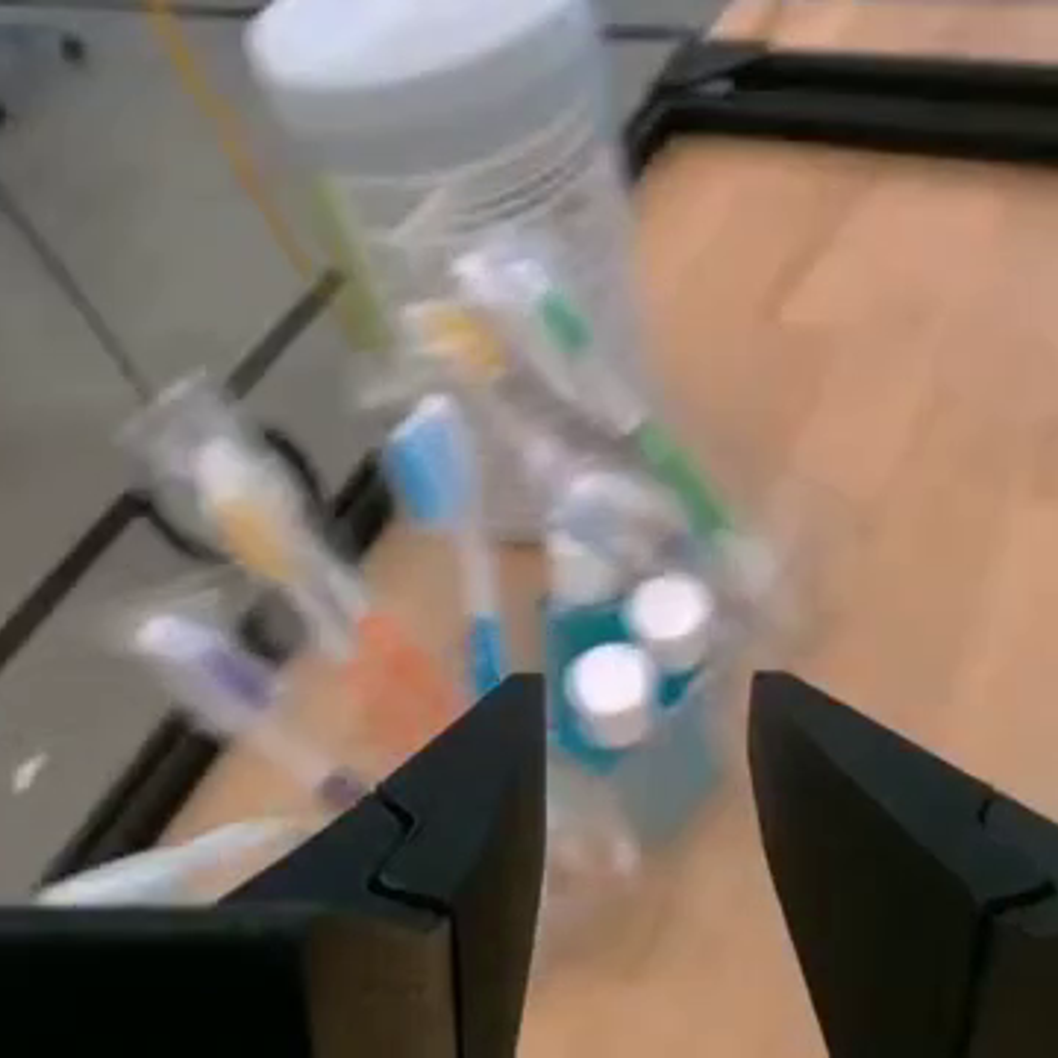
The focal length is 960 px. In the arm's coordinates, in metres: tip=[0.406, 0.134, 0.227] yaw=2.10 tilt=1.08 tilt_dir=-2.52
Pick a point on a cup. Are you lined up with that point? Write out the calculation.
Cup: at (642, 792)
Where the gripper would land, going straight down: below the image
Offset right in the image ≈ -0.014 m
Offset up in the image ≈ 0.081 m
Image right, in the arm's axes = (cos(yaw), sin(yaw)) = (cos(2.10), sin(2.10)) = (-0.505, 0.863)
Image up, in the arm's axes = (-sin(yaw), cos(yaw)) = (-0.863, -0.505)
Move = offset right * image right + offset up * image up = -0.014 * (-0.505, 0.863) + 0.081 * (-0.863, -0.505) = (-0.063, -0.053) m
New position = tip + move = (0.406, 0.134) + (-0.063, -0.053) = (0.343, 0.081) m
Distance to move = sqrt((-0.063)^2 + (-0.053)^2) = 0.082 m
Lined up (within 0.02 m)? 0.082 >= 0.02, so no
